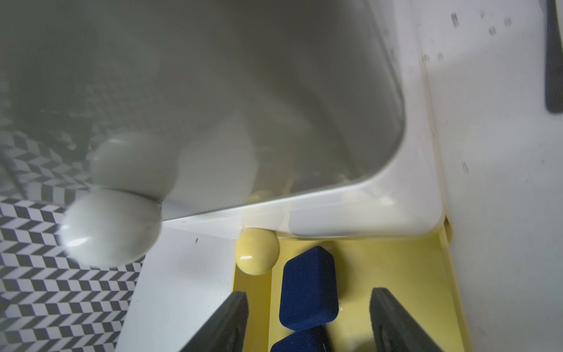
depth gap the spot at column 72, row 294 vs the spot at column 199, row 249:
111 mm
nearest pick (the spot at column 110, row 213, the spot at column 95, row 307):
The spot at column 110, row 213
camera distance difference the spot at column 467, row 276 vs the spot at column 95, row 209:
72 mm
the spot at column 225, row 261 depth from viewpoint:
316 mm
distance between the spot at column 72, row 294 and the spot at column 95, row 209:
698 mm
